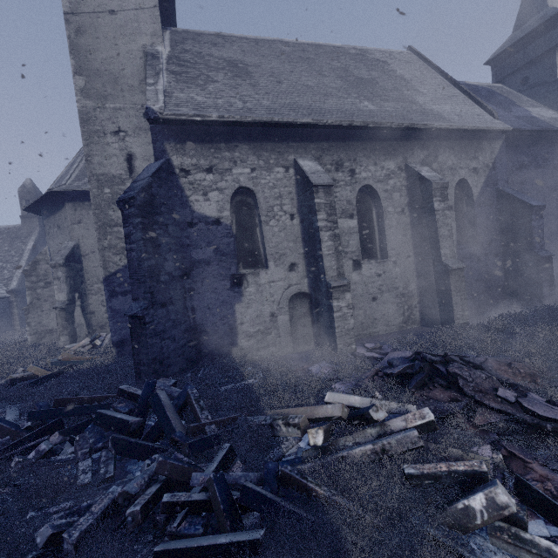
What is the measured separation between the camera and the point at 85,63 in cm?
945

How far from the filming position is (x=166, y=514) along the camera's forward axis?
3123 millimetres

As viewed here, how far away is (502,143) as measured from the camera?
37.5ft

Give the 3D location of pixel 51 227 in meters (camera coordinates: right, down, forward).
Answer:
(-11.60, -2.64, 14.20)

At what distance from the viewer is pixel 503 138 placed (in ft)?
37.5

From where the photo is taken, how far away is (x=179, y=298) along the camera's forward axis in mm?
7797

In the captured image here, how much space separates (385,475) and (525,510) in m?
1.32

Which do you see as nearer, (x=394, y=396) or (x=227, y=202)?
(x=394, y=396)

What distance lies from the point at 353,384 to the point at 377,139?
833 cm

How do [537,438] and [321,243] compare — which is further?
[321,243]

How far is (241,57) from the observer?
36.4ft

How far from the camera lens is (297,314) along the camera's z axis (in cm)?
909

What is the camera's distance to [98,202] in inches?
377

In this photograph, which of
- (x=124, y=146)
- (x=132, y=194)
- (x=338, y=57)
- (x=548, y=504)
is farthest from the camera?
(x=338, y=57)

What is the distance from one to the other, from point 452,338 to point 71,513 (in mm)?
8434

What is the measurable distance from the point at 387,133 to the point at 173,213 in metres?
7.87

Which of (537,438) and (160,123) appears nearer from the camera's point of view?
(537,438)

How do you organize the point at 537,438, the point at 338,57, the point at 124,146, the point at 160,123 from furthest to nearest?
the point at 338,57 > the point at 124,146 > the point at 160,123 > the point at 537,438

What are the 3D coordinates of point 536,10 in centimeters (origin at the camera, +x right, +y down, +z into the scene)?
(1635, -1707, 1770)

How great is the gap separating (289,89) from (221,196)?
516 cm

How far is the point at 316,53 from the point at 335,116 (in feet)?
19.1

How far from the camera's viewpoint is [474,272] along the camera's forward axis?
36.5 feet

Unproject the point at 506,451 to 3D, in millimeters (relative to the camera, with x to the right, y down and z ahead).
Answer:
(2954, 2240, 3629)
